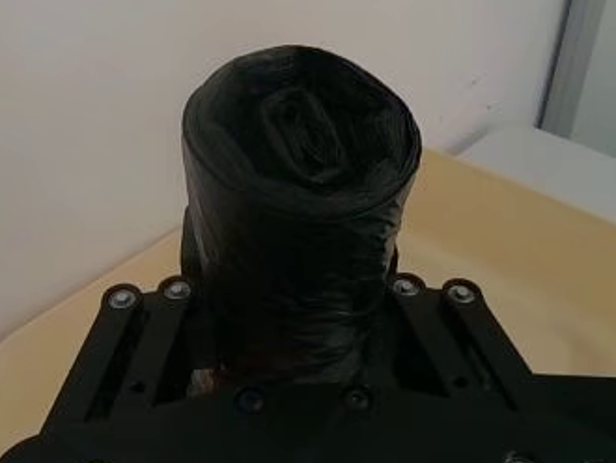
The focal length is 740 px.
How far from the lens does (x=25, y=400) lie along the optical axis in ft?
1.211

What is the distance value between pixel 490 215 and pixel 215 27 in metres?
0.246

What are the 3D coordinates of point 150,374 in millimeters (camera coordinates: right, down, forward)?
(-30, 27, 142)

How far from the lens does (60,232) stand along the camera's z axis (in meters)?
0.371

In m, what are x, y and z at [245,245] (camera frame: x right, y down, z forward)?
(-0.012, 0.003, 0.141)

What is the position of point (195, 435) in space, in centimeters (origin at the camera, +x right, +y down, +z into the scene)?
(-1.8, 3.2, 11.7)

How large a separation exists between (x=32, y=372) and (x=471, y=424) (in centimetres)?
30.6

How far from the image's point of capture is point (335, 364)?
15.9 cm

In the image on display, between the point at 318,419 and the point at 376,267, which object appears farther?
the point at 376,267

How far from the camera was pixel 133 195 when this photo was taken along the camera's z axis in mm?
402

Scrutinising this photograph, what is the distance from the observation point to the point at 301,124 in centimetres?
13.9

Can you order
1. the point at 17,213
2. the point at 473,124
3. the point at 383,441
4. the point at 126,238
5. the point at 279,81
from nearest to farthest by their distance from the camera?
the point at 383,441 < the point at 279,81 < the point at 17,213 < the point at 126,238 < the point at 473,124

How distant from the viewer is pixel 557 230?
0.504 meters

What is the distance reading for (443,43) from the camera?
617 millimetres

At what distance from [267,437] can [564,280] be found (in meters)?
0.437

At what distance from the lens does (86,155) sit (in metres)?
0.363

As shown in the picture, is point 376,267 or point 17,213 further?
point 17,213

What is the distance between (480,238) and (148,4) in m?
0.301

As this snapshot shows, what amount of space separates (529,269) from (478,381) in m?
0.401

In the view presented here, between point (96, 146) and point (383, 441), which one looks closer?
point (383, 441)

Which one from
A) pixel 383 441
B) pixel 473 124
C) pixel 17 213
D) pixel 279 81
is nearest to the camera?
pixel 383 441

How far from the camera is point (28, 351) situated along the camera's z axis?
1.223 ft

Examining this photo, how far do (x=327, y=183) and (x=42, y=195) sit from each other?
0.252 meters
